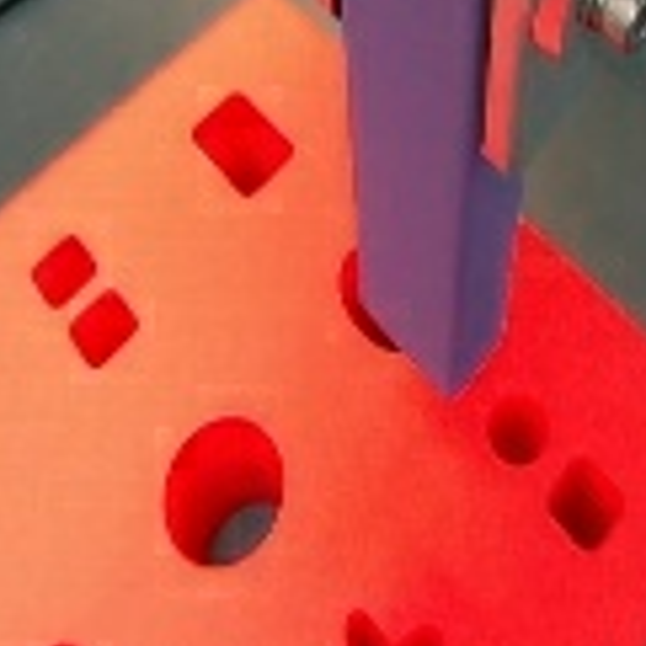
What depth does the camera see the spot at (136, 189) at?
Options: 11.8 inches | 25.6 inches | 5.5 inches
11.8 inches
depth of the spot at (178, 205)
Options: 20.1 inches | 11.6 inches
11.6 inches
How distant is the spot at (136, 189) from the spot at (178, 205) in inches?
0.7 inches
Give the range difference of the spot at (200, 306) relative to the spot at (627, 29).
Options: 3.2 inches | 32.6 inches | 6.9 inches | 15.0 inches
6.9 inches
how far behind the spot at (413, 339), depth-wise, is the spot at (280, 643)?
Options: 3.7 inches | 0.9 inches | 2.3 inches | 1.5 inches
1.5 inches
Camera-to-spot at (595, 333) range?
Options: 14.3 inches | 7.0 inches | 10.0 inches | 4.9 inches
10.0 inches
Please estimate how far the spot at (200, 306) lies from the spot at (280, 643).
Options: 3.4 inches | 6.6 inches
3.4 inches
